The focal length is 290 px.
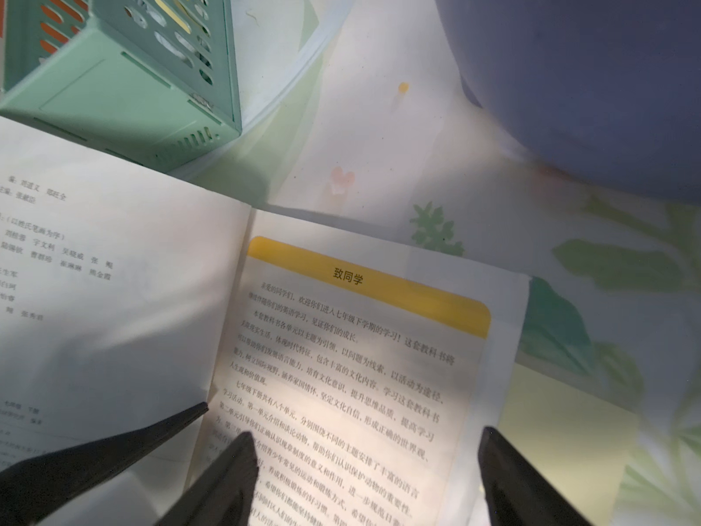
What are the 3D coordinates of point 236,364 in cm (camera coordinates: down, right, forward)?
(6.1, -7.3, 19.0)

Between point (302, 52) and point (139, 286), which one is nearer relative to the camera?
point (139, 286)

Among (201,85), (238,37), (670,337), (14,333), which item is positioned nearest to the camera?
(670,337)

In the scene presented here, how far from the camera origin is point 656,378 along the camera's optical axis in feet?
0.382

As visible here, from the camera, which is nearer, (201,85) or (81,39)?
(81,39)

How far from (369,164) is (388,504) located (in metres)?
0.173

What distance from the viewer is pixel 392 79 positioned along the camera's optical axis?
18.0 cm

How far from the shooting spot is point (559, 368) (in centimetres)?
12.9

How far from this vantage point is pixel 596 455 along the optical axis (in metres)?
0.120

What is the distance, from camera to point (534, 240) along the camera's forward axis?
14.0 centimetres

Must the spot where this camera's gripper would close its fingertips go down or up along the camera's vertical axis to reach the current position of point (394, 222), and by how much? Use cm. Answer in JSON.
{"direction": "up", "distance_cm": 7.4}

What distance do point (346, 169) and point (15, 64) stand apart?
195 millimetres

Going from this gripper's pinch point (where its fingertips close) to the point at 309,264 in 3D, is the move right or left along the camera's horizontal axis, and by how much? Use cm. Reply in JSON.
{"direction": "left", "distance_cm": 2.8}

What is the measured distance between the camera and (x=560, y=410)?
127 millimetres

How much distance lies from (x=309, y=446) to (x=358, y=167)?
0.504ft

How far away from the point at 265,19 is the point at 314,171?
0.418 ft

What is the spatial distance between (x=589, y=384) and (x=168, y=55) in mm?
266

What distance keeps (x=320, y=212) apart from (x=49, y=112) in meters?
0.162

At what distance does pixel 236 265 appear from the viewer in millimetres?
198

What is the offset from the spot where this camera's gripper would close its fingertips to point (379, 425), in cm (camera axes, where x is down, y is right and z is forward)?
(2.7, 1.3, 6.0)

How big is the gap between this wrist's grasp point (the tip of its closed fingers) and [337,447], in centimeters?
7.8

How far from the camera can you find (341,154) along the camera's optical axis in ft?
0.613

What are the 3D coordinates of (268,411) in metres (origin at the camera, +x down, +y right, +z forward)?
(0.083, -0.049, 0.177)

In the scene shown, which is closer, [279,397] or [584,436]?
[584,436]

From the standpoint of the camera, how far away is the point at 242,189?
215 mm

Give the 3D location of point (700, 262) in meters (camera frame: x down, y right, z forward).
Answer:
(0.000, 0.142, 0.116)

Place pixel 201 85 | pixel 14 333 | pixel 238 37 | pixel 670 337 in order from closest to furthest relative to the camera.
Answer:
pixel 670 337, pixel 14 333, pixel 201 85, pixel 238 37
